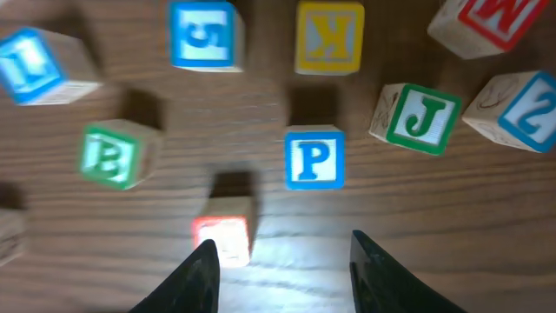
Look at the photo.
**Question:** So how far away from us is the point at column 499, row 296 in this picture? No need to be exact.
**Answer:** About 0.19 m.

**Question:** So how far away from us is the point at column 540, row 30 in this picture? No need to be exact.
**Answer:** Maybe 0.15 m.

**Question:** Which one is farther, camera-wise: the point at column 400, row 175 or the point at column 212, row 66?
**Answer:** The point at column 400, row 175 is more distant.

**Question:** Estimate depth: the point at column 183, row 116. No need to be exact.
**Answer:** Its depth is about 0.17 m.

